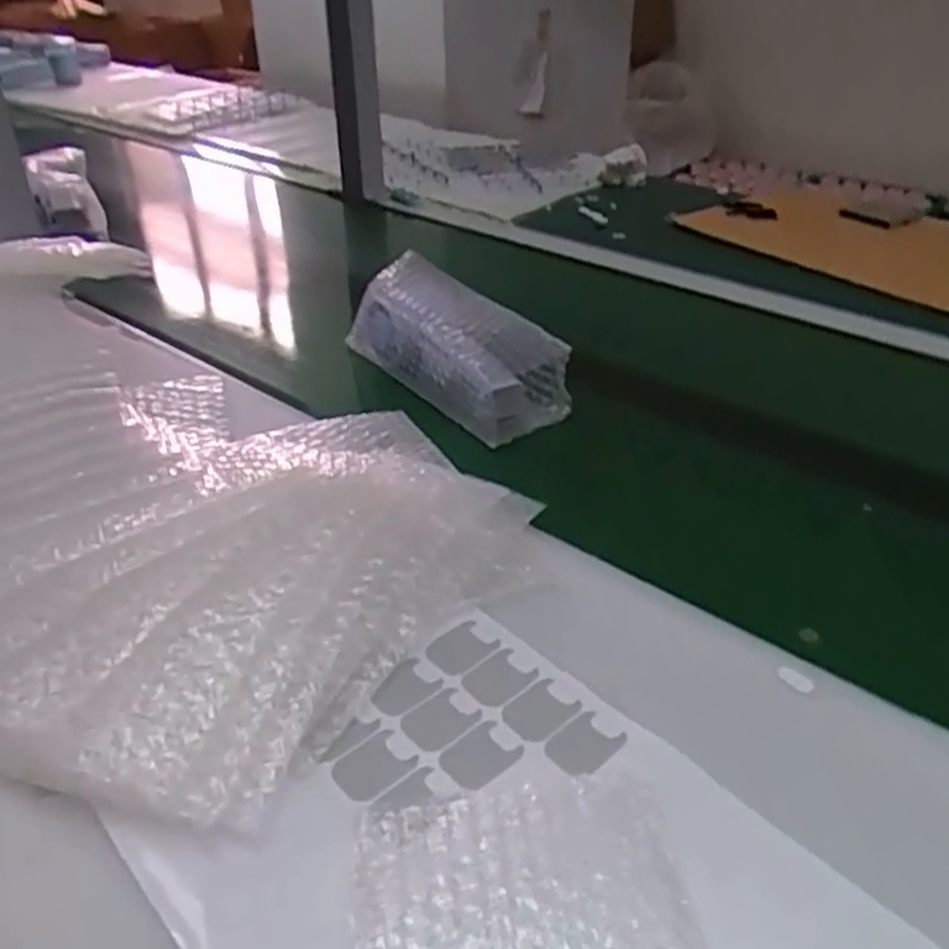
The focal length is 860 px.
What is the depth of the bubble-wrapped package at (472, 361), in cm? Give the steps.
Edges: (364, 292), (565, 418)
True size ≈ 18.2 cm
Size in the image = √((565 - 364)² + (418 - 292)²) = 237 px
Depth = focal length × true size / size in the image = 860 × 18.2 / 237 = 66.0 cm
